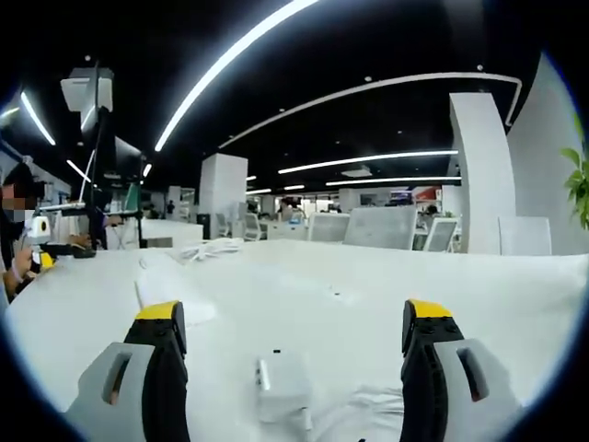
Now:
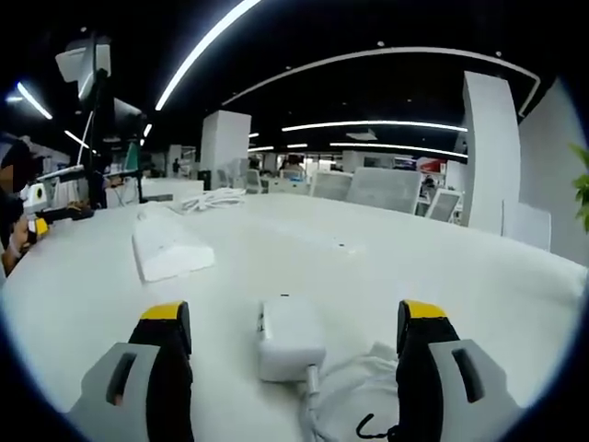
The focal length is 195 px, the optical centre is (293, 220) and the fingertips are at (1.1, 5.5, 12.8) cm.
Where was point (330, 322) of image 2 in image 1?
[323, 373]
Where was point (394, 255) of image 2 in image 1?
[389, 298]
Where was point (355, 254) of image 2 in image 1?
[351, 302]
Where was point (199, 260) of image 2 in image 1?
[200, 313]
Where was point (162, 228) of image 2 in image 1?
[164, 278]
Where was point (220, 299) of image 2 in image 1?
[221, 352]
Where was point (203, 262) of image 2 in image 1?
[205, 316]
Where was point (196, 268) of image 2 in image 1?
[198, 321]
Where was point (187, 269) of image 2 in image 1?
[189, 322]
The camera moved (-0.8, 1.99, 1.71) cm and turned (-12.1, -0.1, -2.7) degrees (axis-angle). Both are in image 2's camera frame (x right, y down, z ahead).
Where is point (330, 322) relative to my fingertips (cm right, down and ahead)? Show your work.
Same point in image 1: (323, 373)
Lens distortion: too large to triangulate
Estimated depth ≈ 14.6 cm
Right of the camera ≈ 3.1 cm
Down from the camera ≈ 8.6 cm
Offset = (right, down, depth) - fingertips = (3.1, 8.6, 14.6) - (1.1, 5.5, 12.8) = (2.0, 3.1, 1.8) cm
Between the fingers? no
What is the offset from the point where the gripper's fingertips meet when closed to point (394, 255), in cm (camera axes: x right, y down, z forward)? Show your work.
Same point in image 1: (389, 298)
Lens distortion: too large to triangulate
Estimated depth ≈ 29.8 cm
Right of the camera ≈ 17.3 cm
Down from the camera ≈ 6.0 cm
Offset = (right, down, depth) - fingertips = (17.3, 6.0, 29.8) - (1.1, 5.5, 12.8) = (16.2, 0.5, 17.0) cm
Between the fingers? no
